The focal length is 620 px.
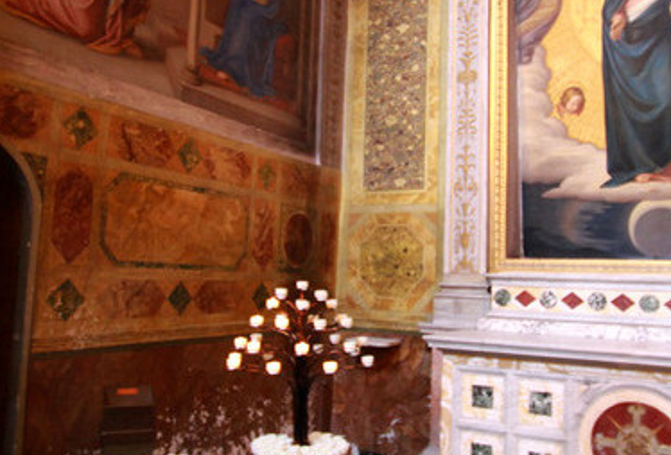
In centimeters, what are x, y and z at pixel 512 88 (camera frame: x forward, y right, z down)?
(575, 169, -132)

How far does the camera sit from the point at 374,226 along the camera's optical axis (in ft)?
21.2

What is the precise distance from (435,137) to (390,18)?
1.44 meters

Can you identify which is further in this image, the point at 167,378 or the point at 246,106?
the point at 246,106

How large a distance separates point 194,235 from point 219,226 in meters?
0.29

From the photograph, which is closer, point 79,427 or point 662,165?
point 79,427

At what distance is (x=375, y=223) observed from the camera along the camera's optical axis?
6.44 m

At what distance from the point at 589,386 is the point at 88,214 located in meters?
3.49

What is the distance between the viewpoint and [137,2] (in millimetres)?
4386

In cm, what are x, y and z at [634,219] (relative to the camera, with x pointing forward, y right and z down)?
(508, 252, -7)

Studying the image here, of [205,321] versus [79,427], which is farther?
[205,321]

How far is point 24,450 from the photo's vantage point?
3.59 metres

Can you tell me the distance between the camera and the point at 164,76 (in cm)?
460

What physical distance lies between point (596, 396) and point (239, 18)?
4.13 metres

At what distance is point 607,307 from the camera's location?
16.7ft

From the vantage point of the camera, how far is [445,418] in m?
4.62

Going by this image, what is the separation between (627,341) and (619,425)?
2.71 ft

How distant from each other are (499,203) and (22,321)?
13.1 ft

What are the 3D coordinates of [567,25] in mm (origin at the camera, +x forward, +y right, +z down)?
(5505, 2131, -1844)

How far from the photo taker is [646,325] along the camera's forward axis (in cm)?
492

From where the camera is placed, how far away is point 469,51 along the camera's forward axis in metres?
5.94
